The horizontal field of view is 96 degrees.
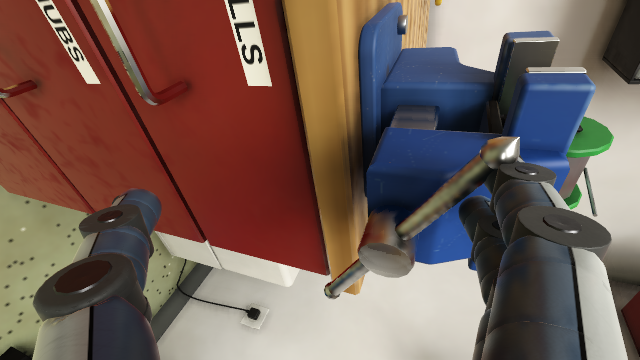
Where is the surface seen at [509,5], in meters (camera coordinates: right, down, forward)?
(0.453, -0.417, 0.697)

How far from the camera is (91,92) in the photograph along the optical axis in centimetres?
31.3

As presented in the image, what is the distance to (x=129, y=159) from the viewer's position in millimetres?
368

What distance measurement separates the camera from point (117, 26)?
0.194 metres

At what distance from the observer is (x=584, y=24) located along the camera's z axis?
2.198 ft

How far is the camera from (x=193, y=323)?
1.131 metres

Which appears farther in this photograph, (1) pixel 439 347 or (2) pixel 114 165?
(1) pixel 439 347

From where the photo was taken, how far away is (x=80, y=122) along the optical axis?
35.7cm

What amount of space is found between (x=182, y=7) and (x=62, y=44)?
0.166 m

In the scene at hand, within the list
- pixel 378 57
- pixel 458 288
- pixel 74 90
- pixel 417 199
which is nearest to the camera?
pixel 417 199

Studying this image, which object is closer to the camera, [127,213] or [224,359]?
[127,213]

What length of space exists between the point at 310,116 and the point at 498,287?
177 millimetres

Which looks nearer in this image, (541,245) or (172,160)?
(541,245)

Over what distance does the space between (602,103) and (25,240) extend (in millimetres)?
1536

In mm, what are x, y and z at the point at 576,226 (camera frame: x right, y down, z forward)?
(58, 11, 66)

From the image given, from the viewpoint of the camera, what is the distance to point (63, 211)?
0.833 m

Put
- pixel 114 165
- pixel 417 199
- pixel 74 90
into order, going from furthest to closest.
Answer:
pixel 114 165
pixel 74 90
pixel 417 199

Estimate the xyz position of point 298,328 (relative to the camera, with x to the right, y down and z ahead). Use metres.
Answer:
(-0.078, 0.542, 1.064)

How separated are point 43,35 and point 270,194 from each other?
0.884ft

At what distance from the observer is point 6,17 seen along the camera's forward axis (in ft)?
0.947

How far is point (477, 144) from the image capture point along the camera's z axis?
0.521ft

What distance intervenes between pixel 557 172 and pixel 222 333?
47.36 inches

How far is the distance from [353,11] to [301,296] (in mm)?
1130
